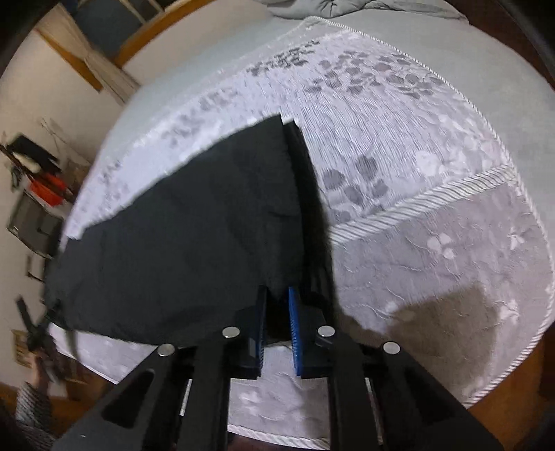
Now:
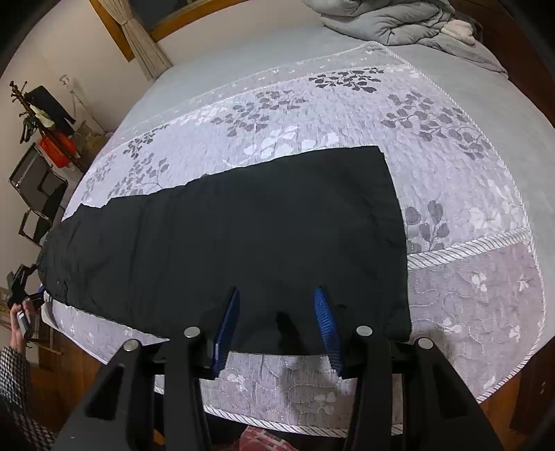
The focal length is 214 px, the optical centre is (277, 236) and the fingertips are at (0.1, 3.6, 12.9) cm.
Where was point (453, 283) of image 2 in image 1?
[400, 253]
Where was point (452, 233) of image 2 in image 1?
[392, 189]
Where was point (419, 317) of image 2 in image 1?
[352, 304]
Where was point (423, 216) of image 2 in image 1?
[349, 176]
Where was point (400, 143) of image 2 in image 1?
[322, 105]
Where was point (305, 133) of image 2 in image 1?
[228, 125]
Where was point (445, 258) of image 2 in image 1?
[386, 222]
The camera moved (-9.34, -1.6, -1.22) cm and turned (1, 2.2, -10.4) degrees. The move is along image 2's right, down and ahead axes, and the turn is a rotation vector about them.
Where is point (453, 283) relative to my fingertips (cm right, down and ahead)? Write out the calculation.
In image 1: (400, 253)
Lens distortion: too large to triangulate
Depth by eye ≈ 15.1 cm
Right of the camera ≈ 17.2 cm
Down from the camera ≈ 4.5 cm
From the fingertips = (right, down, depth) - fingertips = (17.2, 4.5, 15.1) - (0.1, 3.6, 12.9) = (17.1, 0.9, 2.2) cm
Would the fingertips close on that exact spot? no
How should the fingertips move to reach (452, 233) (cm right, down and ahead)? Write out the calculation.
In image 1: (392, 189)
Lens distortion: too large to triangulate
Depth by eye ≈ 17.1 cm
Right of the camera ≈ 18.6 cm
Down from the camera ≈ -0.4 cm
From the fingertips = (right, down, depth) - fingertips = (18.6, -0.4, 17.1) - (0.1, 3.6, 12.9) = (18.5, -4.0, 4.2) cm
Would the fingertips close on that exact spot? no
